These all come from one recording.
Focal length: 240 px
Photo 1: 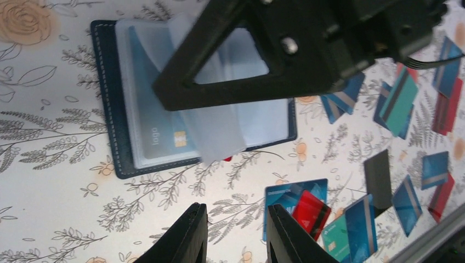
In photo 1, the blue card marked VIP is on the right.
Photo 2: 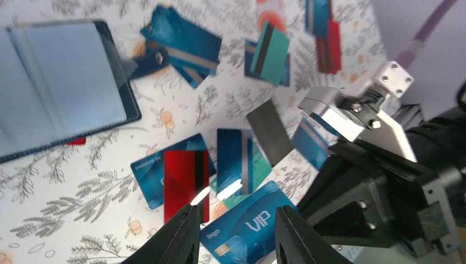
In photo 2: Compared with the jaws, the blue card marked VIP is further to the right in the image.
